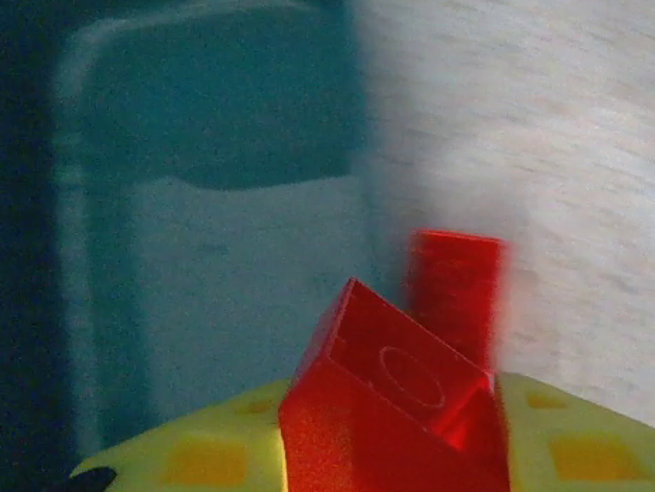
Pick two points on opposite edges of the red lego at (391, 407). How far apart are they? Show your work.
Actual size ≈ 3.0 cm
Opposite edges: (280, 407), (496, 407)
Apparent size = 496 - 280 = 216 px
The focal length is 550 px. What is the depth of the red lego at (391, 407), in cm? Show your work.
Distance = focal length * actual size / apparent size = 550 * 3.0 / 216 = 7.6 cm
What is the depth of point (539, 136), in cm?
21.6
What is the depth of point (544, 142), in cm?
21.5
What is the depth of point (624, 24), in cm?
21.2
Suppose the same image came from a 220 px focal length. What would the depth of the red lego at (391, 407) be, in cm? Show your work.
Distance = focal length * actual size / apparent size = 220 * 3.0 / 216 = 3.1 cm
